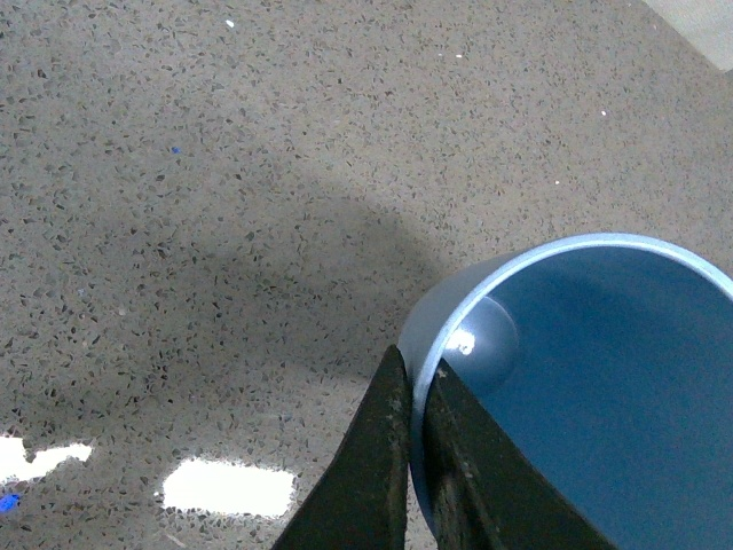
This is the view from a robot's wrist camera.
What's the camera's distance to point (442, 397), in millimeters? 82 mm
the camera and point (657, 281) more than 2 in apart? yes
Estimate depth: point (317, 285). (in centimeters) 19.9 cm
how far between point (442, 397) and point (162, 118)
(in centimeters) 15.7 cm
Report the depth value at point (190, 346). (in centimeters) 17.2 cm
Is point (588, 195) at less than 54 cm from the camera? yes
